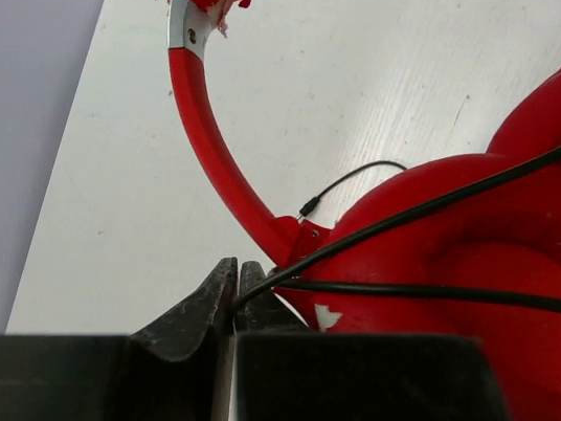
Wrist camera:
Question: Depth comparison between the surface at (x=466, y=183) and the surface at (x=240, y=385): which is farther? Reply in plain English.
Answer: The surface at (x=466, y=183) is further.

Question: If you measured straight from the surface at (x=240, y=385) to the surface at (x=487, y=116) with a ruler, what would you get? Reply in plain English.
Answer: Estimated: 32cm.

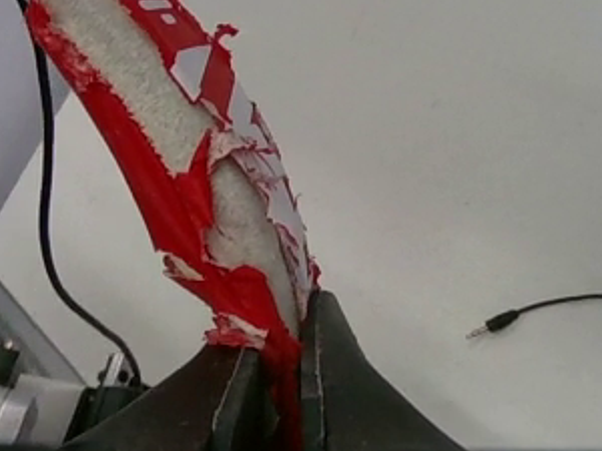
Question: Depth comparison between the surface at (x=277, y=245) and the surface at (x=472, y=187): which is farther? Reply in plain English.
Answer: The surface at (x=472, y=187) is further.

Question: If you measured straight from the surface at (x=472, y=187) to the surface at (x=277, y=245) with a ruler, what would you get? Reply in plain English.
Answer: Estimated: 44cm.

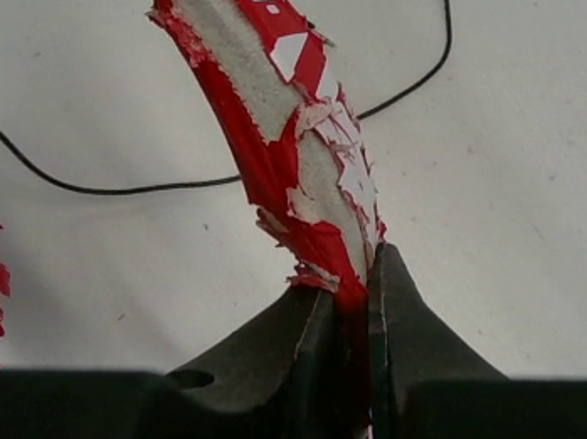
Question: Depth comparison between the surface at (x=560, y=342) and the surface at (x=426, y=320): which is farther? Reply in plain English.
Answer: The surface at (x=560, y=342) is further.

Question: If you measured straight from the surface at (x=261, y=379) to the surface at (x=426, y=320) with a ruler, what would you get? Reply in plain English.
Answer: Estimated: 3cm.

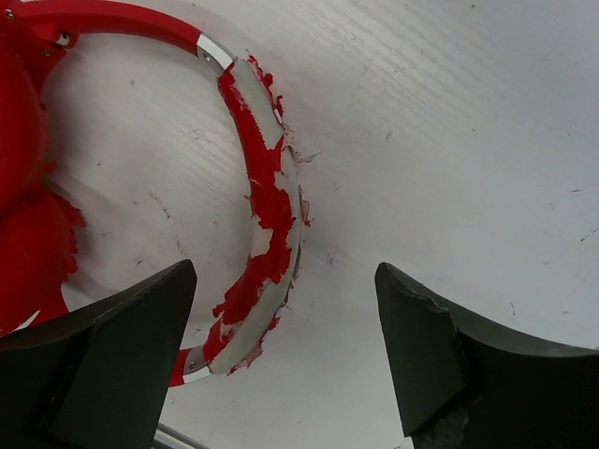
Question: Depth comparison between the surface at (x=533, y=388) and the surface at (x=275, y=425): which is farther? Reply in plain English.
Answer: The surface at (x=275, y=425) is further.

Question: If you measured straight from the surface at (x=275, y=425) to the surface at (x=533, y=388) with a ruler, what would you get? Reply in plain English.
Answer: Estimated: 22cm.

